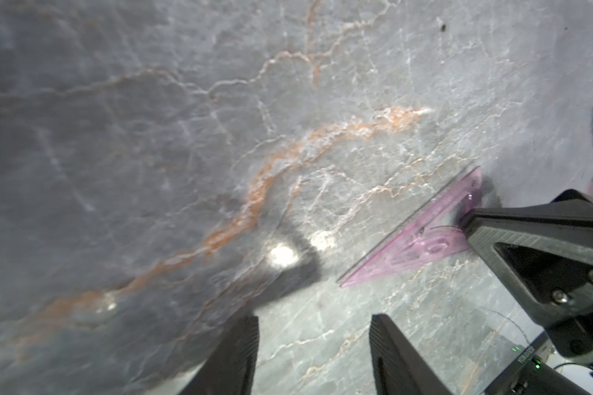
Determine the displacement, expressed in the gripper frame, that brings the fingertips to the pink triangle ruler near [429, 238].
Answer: right: 0.076 m, then up: 0.002 m, then forward: 0.055 m
